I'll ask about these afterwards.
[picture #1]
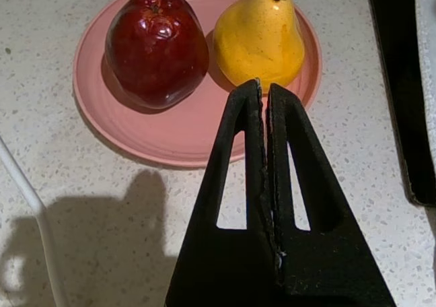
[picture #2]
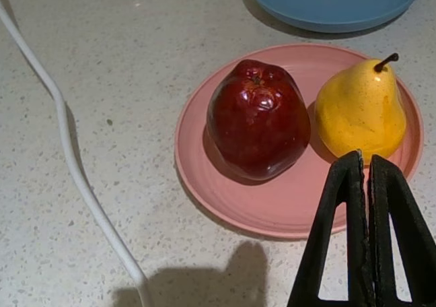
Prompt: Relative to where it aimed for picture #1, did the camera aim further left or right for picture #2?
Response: Left

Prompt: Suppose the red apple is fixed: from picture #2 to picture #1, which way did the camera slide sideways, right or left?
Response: Right

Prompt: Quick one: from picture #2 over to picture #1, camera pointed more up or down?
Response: Down

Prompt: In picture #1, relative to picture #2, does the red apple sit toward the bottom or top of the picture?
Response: Top

